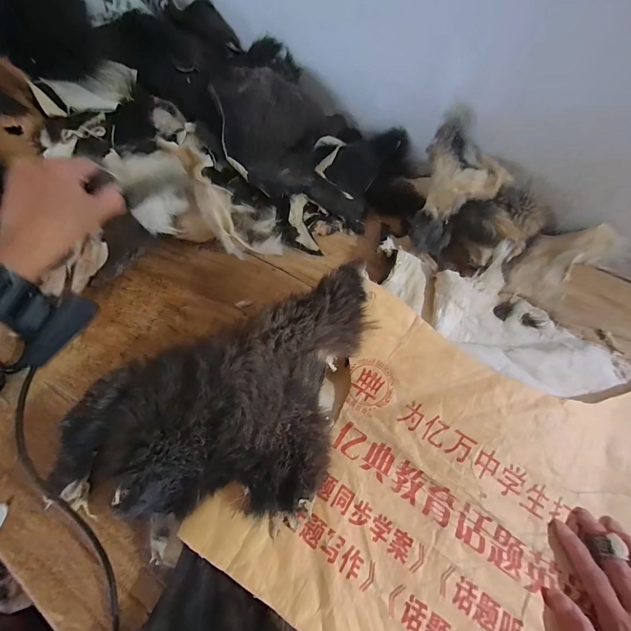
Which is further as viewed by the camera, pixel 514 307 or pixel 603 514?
pixel 514 307

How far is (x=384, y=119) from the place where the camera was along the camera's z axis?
54.4cm

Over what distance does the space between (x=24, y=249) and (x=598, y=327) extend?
62.8 cm

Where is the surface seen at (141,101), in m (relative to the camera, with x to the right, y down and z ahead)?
(-0.269, -0.330, 0.482)

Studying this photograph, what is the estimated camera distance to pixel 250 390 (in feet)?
0.98

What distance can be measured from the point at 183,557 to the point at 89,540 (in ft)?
0.32

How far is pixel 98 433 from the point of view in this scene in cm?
28.2

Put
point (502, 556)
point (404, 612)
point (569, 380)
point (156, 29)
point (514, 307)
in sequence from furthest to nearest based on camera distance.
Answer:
point (156, 29) → point (514, 307) → point (569, 380) → point (502, 556) → point (404, 612)

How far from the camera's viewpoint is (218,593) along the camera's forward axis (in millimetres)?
249

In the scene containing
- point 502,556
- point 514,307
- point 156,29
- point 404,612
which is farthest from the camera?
point 156,29

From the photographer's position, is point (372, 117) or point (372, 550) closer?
point (372, 550)

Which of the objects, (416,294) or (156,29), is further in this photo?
(156,29)

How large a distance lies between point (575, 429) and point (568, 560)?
0.12 meters

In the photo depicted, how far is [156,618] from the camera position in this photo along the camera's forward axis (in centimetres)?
24.5

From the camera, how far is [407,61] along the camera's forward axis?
1.685 feet

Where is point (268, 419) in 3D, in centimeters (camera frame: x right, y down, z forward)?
(-4.6, 10.1, 29.9)

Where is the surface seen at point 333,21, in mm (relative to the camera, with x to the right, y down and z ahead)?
(26, -460, 508)

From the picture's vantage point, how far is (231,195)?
0.48 m

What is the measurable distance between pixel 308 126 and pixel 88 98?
1.075 ft

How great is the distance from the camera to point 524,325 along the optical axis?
0.42 meters

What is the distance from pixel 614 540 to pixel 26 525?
21.55 inches

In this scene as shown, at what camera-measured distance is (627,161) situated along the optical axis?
1.324 ft

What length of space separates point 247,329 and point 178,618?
249 mm
